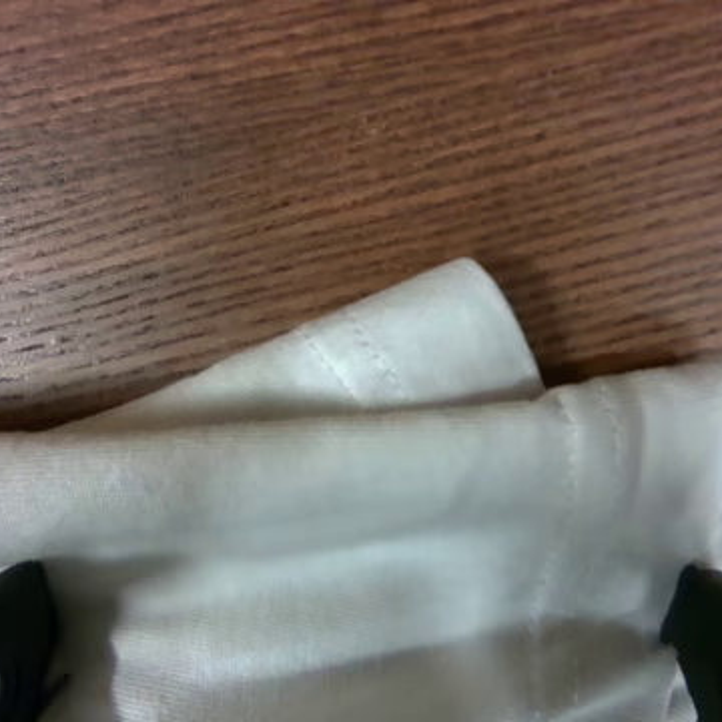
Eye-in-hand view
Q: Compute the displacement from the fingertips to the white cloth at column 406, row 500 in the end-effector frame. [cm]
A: 0.4 cm to the right; 1.5 cm up; 0.3 cm forward
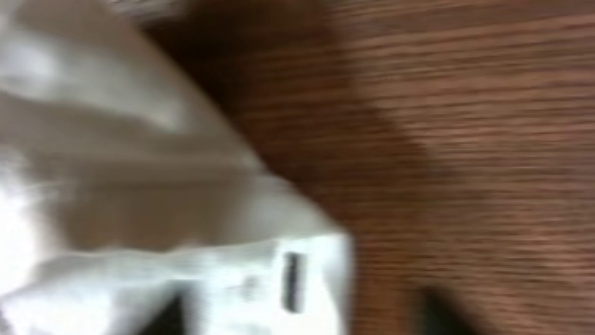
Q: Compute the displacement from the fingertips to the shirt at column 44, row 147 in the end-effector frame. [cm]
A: 4.8 cm to the left; 2.7 cm up; 0.9 cm forward
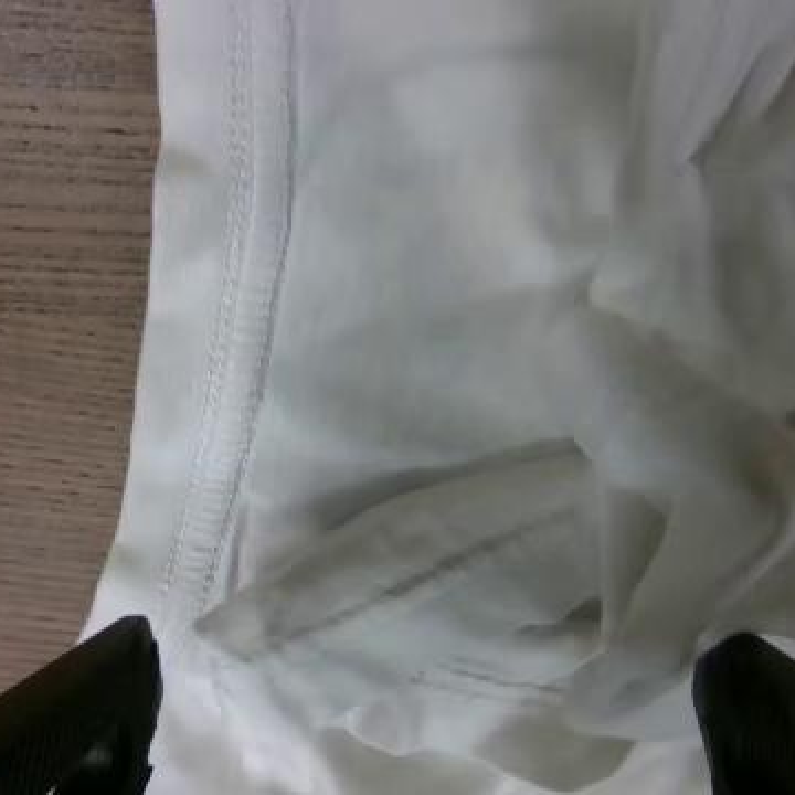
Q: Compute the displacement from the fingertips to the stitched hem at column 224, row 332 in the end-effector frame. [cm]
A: 3.2 cm to the left; 3.2 cm up; 3.6 cm forward
